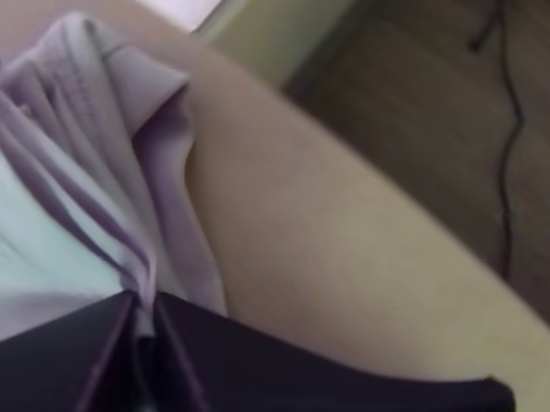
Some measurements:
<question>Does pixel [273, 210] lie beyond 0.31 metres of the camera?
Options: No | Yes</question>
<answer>No</answer>
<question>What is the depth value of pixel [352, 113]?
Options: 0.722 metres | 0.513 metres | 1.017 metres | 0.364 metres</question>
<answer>1.017 metres</answer>
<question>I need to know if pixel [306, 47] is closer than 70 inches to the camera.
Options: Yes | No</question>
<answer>Yes</answer>
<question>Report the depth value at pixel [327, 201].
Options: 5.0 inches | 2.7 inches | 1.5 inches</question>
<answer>5.0 inches</answer>
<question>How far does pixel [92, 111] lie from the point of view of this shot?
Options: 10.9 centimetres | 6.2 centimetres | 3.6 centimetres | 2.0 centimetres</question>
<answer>10.9 centimetres</answer>
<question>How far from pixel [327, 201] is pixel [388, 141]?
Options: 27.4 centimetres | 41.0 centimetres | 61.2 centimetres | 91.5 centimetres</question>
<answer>91.5 centimetres</answer>
